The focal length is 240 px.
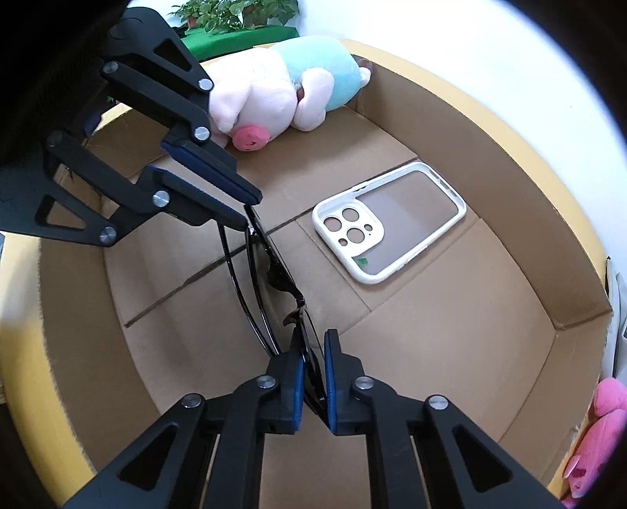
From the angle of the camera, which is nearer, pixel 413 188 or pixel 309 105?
pixel 309 105

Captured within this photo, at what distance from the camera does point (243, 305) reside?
0.517ft

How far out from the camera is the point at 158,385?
0.421 feet

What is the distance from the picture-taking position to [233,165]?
0.368ft

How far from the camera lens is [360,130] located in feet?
0.802

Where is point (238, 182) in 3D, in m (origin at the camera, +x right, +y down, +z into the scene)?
(-0.038, -0.043, 0.110)

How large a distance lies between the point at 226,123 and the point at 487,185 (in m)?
0.236

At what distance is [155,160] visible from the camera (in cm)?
21.1

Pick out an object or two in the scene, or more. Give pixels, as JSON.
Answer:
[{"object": "glasses", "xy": [280, 274]}]

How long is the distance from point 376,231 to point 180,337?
16.9 centimetres

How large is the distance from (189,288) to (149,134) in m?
0.182

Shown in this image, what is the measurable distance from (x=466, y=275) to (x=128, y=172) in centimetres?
36.2

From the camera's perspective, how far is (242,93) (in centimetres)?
13.8

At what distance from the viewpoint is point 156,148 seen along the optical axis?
0.658 feet

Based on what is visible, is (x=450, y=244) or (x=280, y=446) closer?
(x=280, y=446)

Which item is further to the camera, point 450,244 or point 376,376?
point 450,244

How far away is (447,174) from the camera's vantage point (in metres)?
0.215

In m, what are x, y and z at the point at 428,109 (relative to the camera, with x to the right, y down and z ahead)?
(0.115, -0.163, 0.183)
